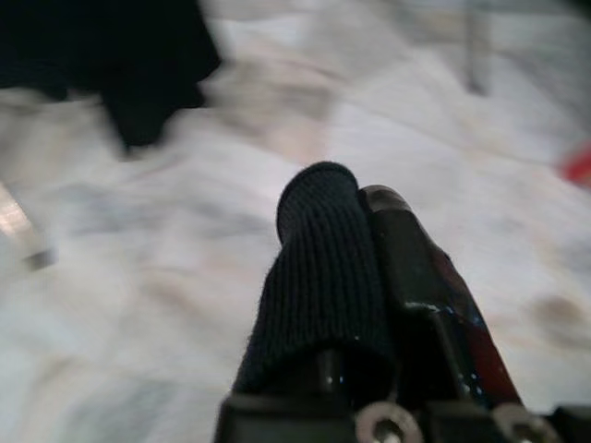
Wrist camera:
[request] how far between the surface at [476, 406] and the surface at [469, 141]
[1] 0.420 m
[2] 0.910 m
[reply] 2
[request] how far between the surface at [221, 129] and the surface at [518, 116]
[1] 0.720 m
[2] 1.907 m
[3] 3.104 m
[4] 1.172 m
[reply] 1
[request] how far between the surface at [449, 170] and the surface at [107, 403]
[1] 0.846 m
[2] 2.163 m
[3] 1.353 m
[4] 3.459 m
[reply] 1
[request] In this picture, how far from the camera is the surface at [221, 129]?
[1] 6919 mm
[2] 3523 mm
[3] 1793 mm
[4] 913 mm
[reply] 4
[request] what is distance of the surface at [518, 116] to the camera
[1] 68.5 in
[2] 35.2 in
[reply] 2
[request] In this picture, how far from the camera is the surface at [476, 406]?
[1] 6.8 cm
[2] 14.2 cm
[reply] 1
